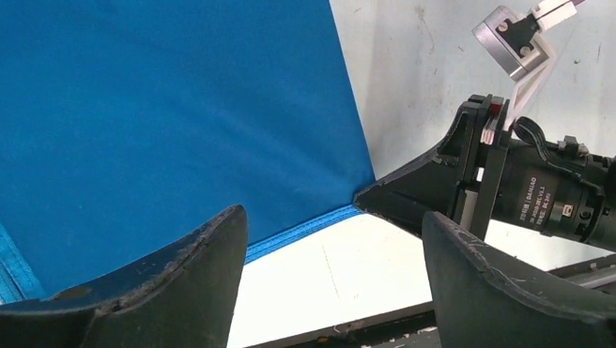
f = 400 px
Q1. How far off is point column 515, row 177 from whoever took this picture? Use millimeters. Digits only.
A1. 238

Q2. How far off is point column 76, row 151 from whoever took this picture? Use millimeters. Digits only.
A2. 246

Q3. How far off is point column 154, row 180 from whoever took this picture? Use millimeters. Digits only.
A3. 268

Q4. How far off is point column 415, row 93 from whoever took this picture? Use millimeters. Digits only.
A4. 346

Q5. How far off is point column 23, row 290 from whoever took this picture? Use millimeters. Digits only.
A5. 244

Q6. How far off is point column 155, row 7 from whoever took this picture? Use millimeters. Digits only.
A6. 250

